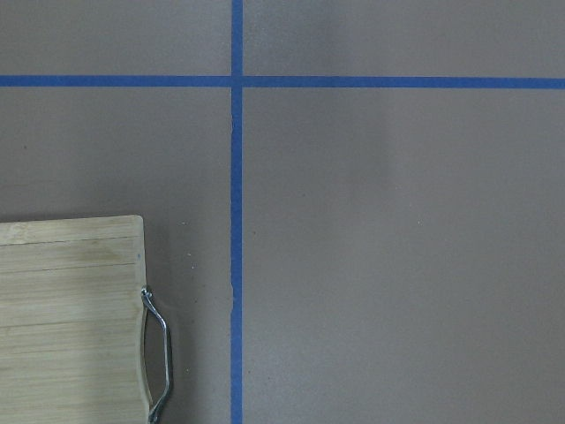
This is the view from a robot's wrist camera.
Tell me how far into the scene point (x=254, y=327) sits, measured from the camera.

Roughly 0.364 meters.

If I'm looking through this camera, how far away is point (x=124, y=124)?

The depth is 0.365 meters.

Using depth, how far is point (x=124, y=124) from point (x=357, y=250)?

Best guess: 0.238 meters.

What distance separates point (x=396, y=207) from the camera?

Its depth is about 0.371 meters.

